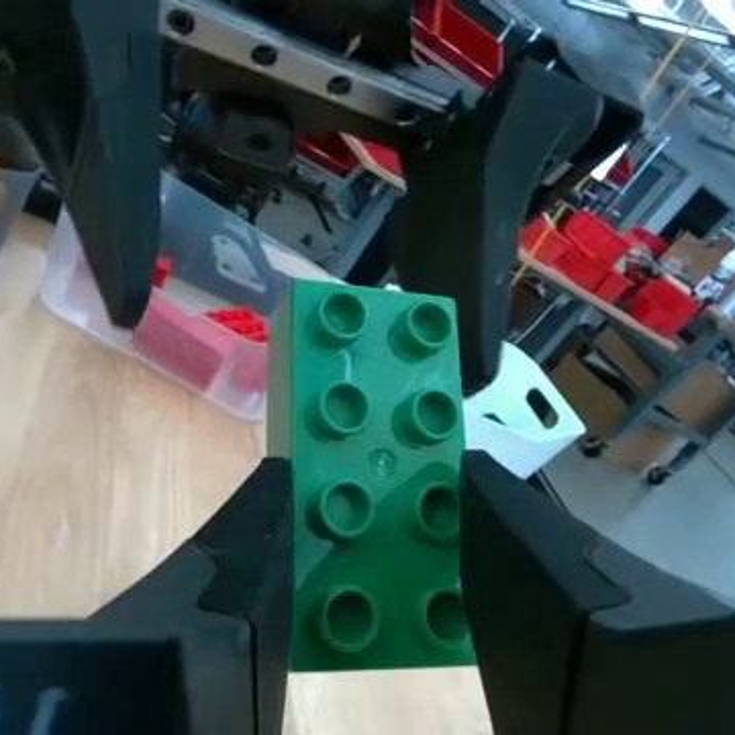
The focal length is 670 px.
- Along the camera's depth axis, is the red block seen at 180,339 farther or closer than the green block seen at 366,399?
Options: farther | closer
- farther
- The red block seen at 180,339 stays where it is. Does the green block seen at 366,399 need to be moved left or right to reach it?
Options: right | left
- left
